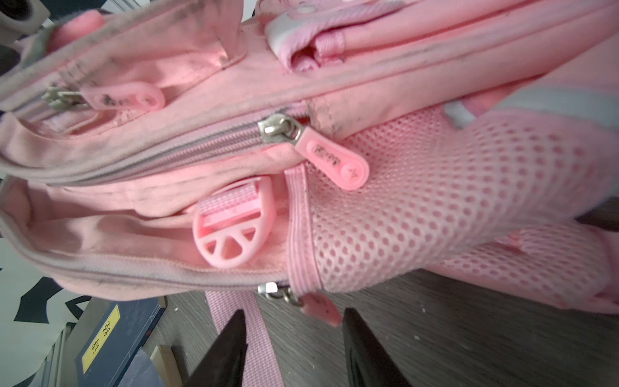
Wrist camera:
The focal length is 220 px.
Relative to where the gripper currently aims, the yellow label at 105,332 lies 0.304 m to the left and 0.252 m down.
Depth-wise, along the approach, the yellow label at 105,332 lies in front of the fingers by 0.158 m.
